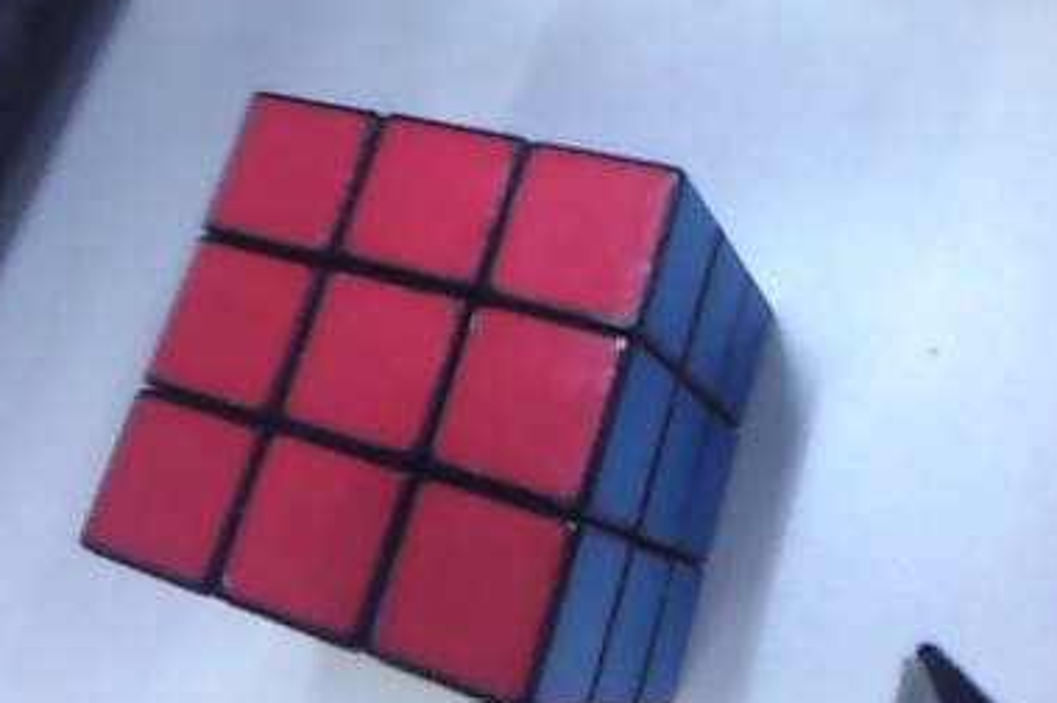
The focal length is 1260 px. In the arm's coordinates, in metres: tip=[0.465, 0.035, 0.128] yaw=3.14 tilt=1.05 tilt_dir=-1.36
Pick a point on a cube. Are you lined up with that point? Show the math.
Cube: pixel (436, 422)
Where the gripper would land if lowered vertically: (554, 701)
Offset right in the image ≈ -0.011 m
Offset up in the image ≈ 0.026 m
Image right, in the arm's axes = (cos(yaw), sin(yaw)) = (cos(3.14), sin(3.14)) = (-1.000, 0.002)
Image up, in the arm's axes = (-sin(yaw), cos(yaw)) = (-0.002, -1.000)
Move = offset right * image right + offset up * image up = -0.011 * (-1.000, 0.002) + 0.026 * (-0.002, -1.000) = (0.011, -0.026) m
New position = tip + move = (0.465, 0.035) + (0.011, -0.026) = (0.476, 0.009) m
Distance to move = sqrt(0.011^2 + (-0.026)^2) = 0.028 m
Lined up (within 0.02 m)? 0.028 >= 0.02, so no
